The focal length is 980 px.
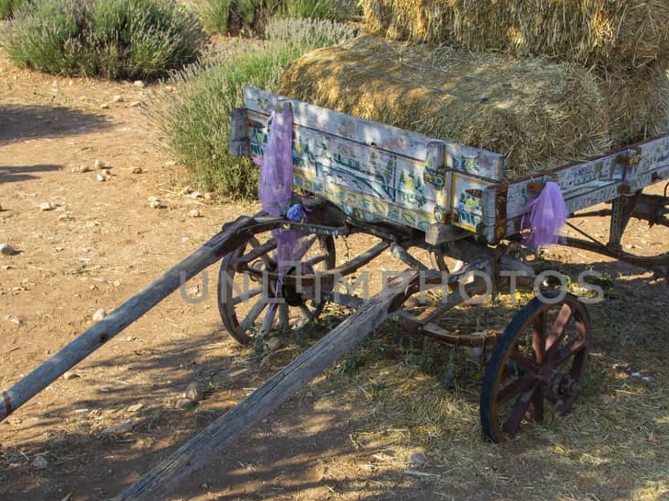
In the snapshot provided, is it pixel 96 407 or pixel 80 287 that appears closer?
pixel 96 407

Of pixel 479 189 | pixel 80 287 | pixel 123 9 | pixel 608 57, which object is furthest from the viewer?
pixel 123 9

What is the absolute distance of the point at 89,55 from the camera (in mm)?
11663

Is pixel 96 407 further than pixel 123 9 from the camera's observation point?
No

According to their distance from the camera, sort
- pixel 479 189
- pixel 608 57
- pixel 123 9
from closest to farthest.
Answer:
pixel 479 189 < pixel 608 57 < pixel 123 9

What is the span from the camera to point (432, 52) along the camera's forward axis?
193 inches

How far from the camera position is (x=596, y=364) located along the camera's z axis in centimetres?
490

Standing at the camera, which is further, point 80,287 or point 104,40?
point 104,40

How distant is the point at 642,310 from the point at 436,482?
2252mm

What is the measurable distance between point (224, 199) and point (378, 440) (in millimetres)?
3753

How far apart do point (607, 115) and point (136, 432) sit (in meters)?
2.59

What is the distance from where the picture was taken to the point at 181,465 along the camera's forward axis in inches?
122

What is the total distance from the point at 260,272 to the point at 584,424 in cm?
178

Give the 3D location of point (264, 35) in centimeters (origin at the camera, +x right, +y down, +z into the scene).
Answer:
(-99, -309, 1430)

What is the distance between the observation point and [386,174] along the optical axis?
409cm

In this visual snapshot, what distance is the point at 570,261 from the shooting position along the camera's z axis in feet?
20.7

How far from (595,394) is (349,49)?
2.13m

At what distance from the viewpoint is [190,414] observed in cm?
452

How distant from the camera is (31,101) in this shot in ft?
35.7

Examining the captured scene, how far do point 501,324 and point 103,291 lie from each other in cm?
238

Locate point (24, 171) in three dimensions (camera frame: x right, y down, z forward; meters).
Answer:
(-2.57, -0.65, 8.34)

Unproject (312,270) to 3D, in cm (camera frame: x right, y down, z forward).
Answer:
(-11, 10, 501)

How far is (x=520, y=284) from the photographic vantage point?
4.56 meters
